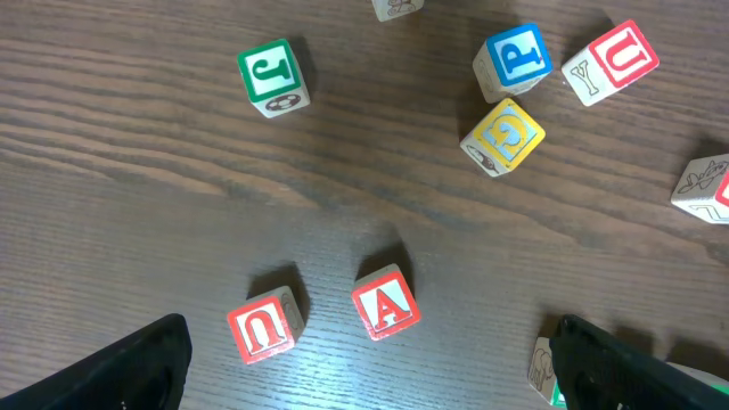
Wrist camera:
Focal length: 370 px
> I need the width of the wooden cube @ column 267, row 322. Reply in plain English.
It's about 3.8 cm across.
